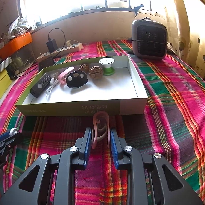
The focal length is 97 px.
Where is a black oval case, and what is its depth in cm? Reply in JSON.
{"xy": [76, 78], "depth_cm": 19.6}
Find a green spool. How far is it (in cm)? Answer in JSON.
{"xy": [108, 66], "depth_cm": 20.4}
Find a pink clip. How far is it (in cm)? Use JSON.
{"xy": [94, 127], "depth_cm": 11.8}
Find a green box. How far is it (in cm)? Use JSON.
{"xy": [52, 108], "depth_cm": 13.9}
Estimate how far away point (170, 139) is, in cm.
10.5
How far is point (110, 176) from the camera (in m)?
0.09
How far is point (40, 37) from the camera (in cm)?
42.1
